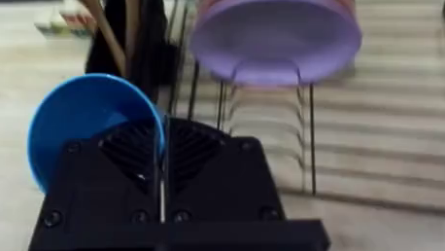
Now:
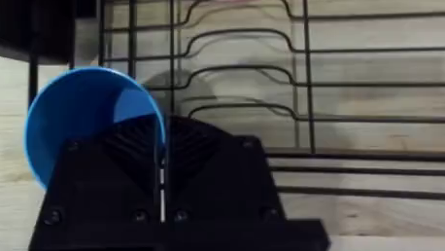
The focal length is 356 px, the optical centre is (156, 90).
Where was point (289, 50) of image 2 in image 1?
[299, 122]
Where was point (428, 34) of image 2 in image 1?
[396, 123]
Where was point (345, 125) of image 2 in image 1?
[338, 175]
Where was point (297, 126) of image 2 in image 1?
[304, 175]
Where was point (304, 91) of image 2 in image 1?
[309, 151]
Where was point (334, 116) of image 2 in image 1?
[331, 170]
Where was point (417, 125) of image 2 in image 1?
[390, 183]
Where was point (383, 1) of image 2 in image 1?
[364, 98]
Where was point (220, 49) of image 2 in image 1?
[252, 117]
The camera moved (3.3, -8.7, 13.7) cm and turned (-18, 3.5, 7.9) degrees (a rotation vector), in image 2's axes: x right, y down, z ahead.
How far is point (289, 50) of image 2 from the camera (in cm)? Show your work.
Same point in image 1: (299, 122)
Lens distortion: small
With the camera's turn undone = (299, 122) rotated by (18, -3.5, -7.9) degrees = (273, -9)
Parallax in y = -9 − 50 = -59 px
Pixels from centre = -9 − 90 = -99 px
Depth = (focal length × move down − pixels from centre × move ahead) ÷ parallax = (356 × (-8.7) − (-99) × 13.7) ÷ (-59) = (-3097.2 − (-1356.3)) ÷ (-59) = -1740.9 ÷ (-59) = 29.5 cm
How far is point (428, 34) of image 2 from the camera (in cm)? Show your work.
Same point in image 1: (396, 123)
Lens distortion: small
With the camera's turn undone = (396, 123) rotated by (18, -3.5, -7.9) degrees = (368, -21)
Parallax in x = 368 − 428 = -60 px
Pixels from centre = 368 − 156 = 212 px
Depth = (focal length × move right − pixels from centre × move ahead) ÷ parallax = (356 × 3.3 − 212 × 13.7) ÷ (-60) = (1174.8 − 2904.4) ÷ (-60) = -1729.6 ÷ (-60) = 28.8 cm
